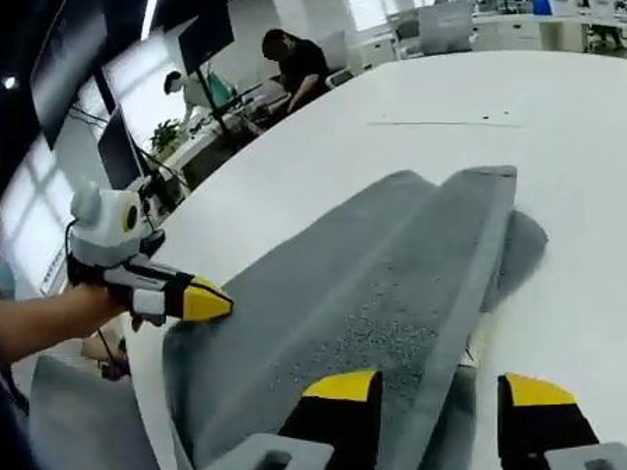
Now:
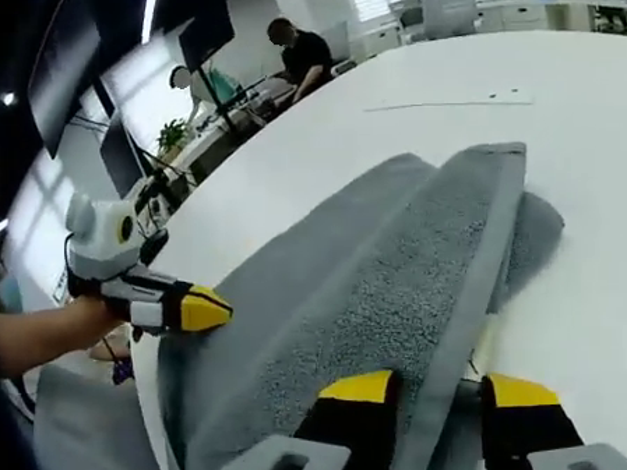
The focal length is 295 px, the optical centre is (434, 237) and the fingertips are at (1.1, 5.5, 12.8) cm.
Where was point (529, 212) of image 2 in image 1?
[517, 228]
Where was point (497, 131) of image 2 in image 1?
[490, 153]
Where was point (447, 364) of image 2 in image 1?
[443, 364]
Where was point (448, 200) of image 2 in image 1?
[449, 215]
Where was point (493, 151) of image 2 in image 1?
[488, 173]
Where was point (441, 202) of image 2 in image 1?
[443, 218]
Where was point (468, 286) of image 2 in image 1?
[462, 294]
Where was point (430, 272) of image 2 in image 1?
[431, 280]
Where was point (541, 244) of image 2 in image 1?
[527, 257]
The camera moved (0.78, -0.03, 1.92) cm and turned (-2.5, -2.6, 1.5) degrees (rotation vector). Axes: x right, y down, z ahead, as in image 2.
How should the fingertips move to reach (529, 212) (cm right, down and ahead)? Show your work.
Same point in image 1: (517, 228)
Lens distortion: small
With the camera's turn undone = (517, 228) rotated by (2.5, 2.6, -1.5) degrees = (531, 212)
Parallax in x = 531 − 529 = 2 px, too small to triangulate
Depth ≈ 17.5 cm
Right of the camera ≈ 5.9 cm
Down from the camera ≈ -1.6 cm
Offset = (right, down, depth) − fingertips = (5.9, -1.6, 17.5) − (1.1, 5.5, 12.8) = (4.8, -7.1, 4.7) cm
Between the fingers? no
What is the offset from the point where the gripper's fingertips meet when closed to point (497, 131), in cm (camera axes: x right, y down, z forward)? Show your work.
Same point in image 1: (490, 153)
Lens distortion: small
With the camera's turn undone = (490, 153) rotated by (2.5, 2.6, -1.5) degrees = (502, 136)
Parallax in x = 502 − 497 = 5 px, too small to triangulate
Depth ≈ 30.0 cm
Right of the camera ≈ 6.9 cm
Down from the camera ≈ -11.5 cm
Offset = (right, down, depth) − fingertips = (6.9, -11.5, 30.0) − (1.1, 5.5, 12.8) = (5.8, -17.0, 17.2) cm
Between the fingers? no
